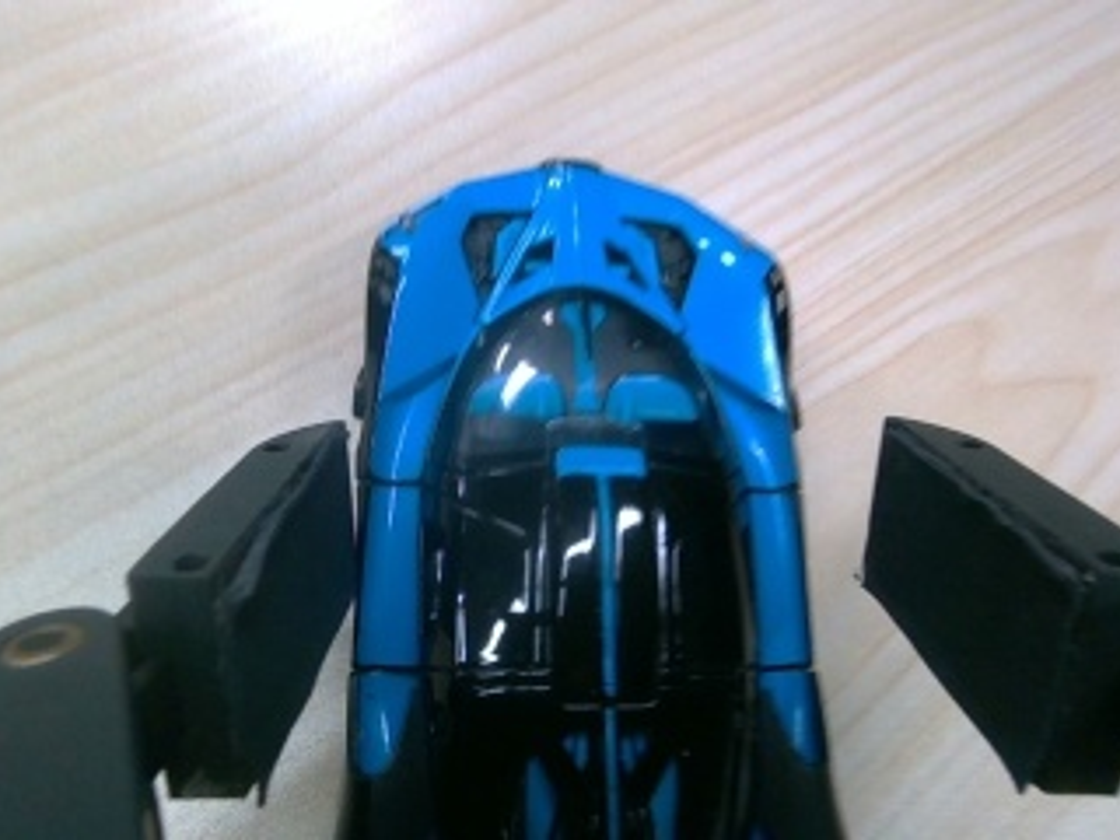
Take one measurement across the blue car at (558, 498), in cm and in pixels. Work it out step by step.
True size ~ 5.3 cm
Edges: (362, 498), (796, 498)
Size in the image = 796 - 362 = 434 px
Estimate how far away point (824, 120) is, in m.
0.167
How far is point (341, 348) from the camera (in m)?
0.137
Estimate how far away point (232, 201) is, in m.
0.145
